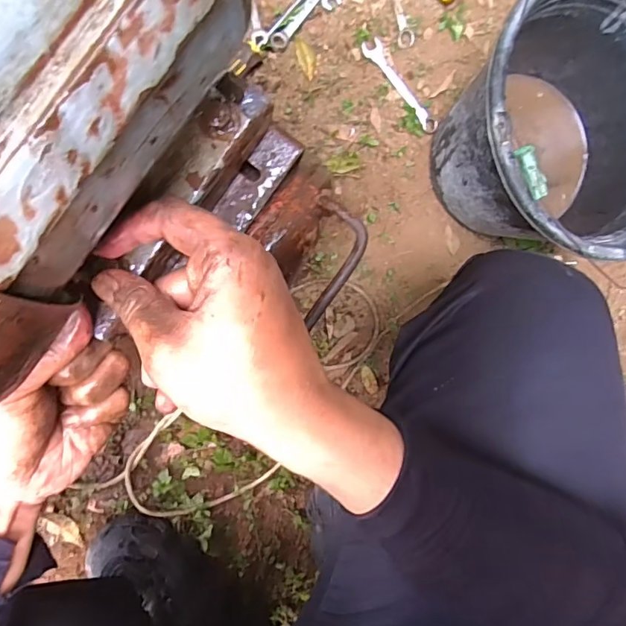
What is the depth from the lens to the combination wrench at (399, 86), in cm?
62.9
